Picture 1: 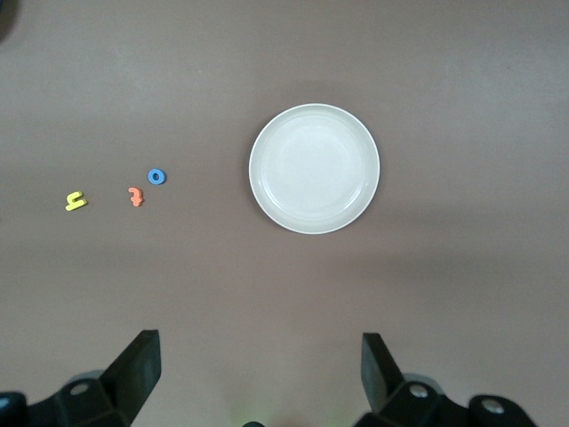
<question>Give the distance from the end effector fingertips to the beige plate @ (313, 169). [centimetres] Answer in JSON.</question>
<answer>{"value_cm": 40.7}</answer>
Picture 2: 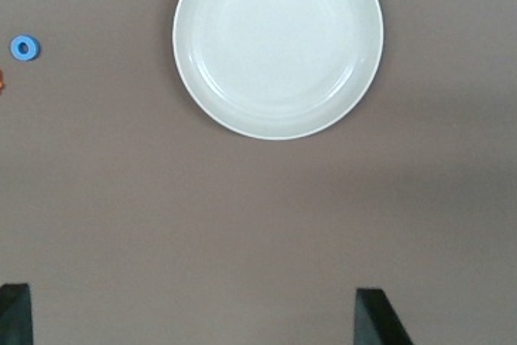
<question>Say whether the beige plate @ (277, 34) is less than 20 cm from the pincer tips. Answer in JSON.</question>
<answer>{"value": false}</answer>
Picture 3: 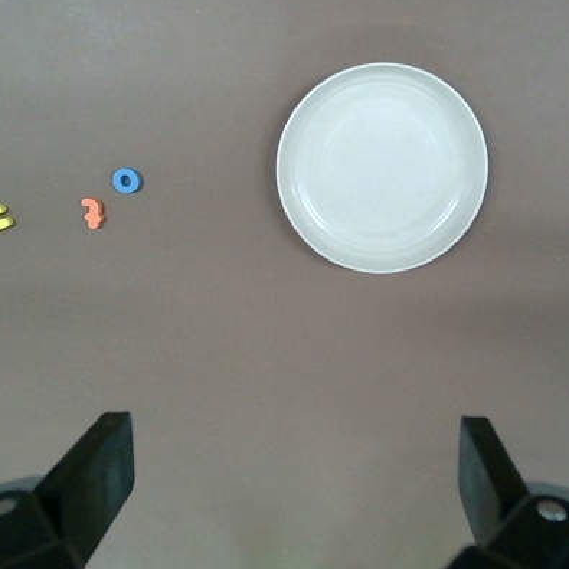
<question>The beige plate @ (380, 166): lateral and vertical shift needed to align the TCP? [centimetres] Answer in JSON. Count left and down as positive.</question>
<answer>{"left_cm": -5.7, "down_cm": -7.3}</answer>
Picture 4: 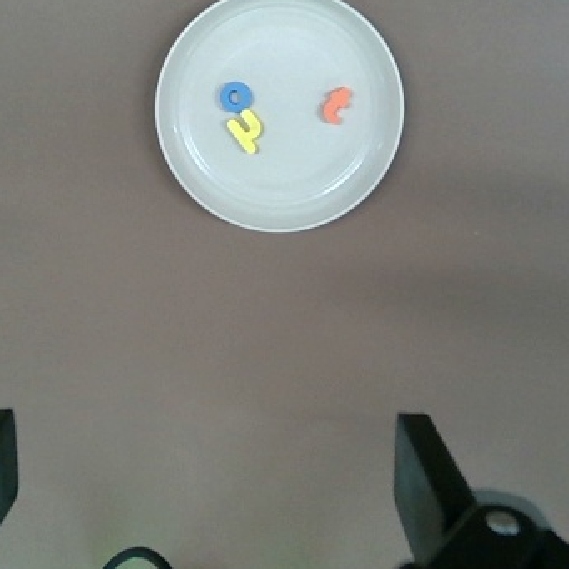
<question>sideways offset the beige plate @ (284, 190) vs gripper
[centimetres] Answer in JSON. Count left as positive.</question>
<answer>{"left_cm": -4.0}</answer>
